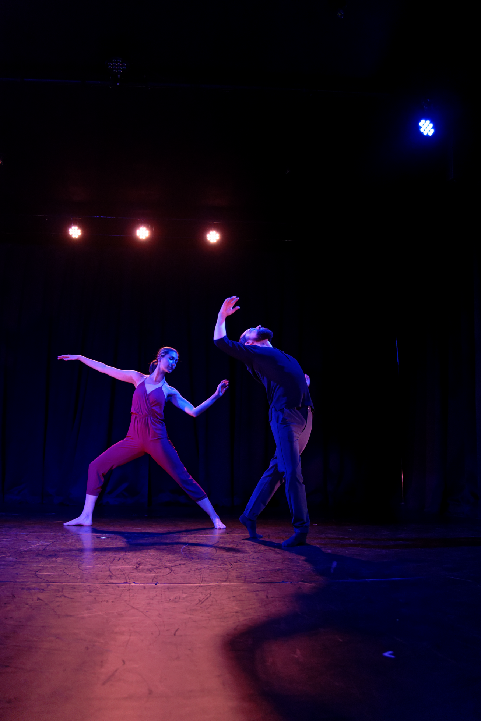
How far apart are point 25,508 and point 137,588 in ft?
13.4

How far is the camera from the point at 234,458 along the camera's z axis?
6875 mm

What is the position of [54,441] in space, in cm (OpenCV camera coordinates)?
(-257, 112, 679)

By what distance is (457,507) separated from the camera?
18.8 feet

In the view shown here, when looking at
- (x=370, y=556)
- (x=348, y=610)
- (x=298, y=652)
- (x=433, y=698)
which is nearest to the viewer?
(x=433, y=698)

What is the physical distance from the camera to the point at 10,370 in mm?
6926

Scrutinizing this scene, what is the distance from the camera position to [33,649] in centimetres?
169

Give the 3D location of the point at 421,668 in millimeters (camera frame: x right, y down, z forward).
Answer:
(573, 974, 1570)

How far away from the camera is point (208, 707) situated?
4.37ft

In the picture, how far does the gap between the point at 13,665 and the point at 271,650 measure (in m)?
0.84

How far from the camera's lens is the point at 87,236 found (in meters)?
7.12

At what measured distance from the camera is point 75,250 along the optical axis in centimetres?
725

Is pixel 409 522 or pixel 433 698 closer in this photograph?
pixel 433 698

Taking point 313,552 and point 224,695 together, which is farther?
point 313,552

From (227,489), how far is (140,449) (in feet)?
7.80

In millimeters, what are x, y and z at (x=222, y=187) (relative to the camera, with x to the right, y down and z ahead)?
(-227, -2139, 6058)

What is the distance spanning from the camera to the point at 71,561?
3090 millimetres

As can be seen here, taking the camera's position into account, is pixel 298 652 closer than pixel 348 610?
Yes

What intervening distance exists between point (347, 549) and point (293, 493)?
1.82 feet

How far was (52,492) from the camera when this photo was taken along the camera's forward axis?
6659 millimetres

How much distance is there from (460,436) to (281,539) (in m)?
2.98

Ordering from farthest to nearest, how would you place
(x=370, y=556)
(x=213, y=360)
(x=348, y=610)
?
(x=213, y=360), (x=370, y=556), (x=348, y=610)

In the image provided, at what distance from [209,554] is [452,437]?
12.4 ft
